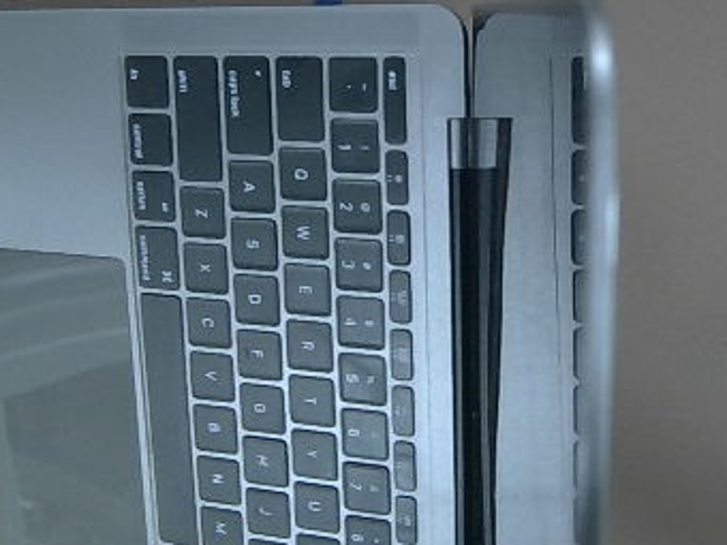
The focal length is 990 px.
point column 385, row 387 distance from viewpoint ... 35 cm.
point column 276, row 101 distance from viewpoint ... 33 cm.
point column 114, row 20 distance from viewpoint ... 35 cm.
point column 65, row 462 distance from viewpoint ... 40 cm.
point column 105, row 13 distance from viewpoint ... 35 cm.
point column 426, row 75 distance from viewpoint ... 32 cm.
